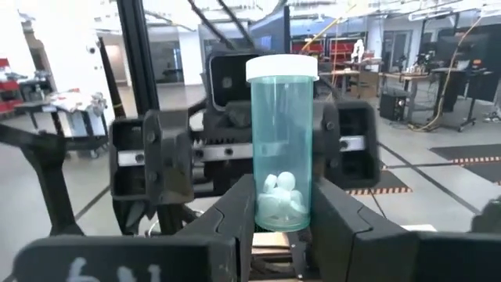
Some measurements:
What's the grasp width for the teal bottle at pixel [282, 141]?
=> Roughly 0.9 inches.
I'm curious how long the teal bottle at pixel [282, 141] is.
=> Roughly 2.6 inches.
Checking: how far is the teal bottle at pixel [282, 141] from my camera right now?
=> Roughly 3.7 inches.
